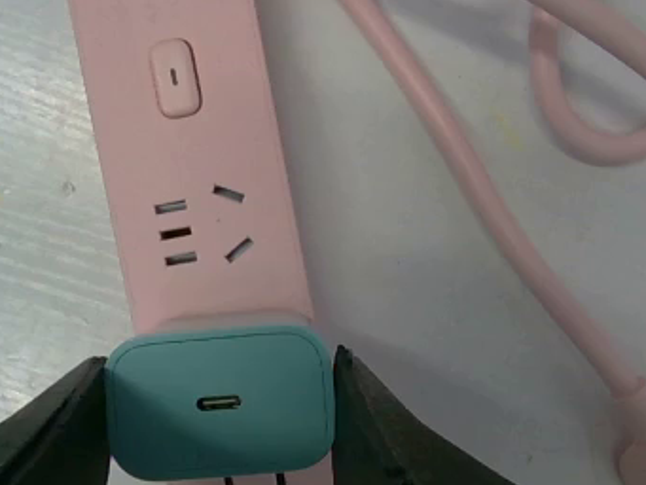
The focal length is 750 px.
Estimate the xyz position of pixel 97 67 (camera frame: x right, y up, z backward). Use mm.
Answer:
(-52, 40, -168)

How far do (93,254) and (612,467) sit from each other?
0.511 feet

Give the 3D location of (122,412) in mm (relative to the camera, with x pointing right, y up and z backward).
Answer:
(-37, -31, -133)

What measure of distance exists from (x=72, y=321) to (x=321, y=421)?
9.1cm

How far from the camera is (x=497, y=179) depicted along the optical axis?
0.20 meters

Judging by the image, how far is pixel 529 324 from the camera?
209 mm

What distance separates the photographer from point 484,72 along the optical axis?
204 mm

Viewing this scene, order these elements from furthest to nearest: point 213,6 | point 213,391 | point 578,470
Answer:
1. point 578,470
2. point 213,6
3. point 213,391

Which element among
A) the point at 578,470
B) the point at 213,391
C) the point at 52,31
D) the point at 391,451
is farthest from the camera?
the point at 578,470

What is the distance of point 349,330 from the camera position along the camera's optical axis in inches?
8.02

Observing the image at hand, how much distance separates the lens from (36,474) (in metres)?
0.09

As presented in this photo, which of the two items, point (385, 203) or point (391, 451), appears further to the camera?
point (385, 203)

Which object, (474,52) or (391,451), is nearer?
(391,451)

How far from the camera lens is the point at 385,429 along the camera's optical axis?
0.340 feet

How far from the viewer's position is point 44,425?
100 millimetres

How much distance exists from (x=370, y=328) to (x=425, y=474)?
0.12 metres

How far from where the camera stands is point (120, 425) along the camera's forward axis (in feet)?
0.44

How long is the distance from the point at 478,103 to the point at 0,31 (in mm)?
127

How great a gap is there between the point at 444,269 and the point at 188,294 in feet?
0.24

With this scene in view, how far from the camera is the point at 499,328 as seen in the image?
20.8 centimetres

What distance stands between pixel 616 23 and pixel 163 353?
12.0cm

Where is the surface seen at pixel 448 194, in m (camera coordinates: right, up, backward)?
(0.033, 0.013, -0.205)

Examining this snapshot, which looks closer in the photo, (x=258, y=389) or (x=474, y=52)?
(x=258, y=389)
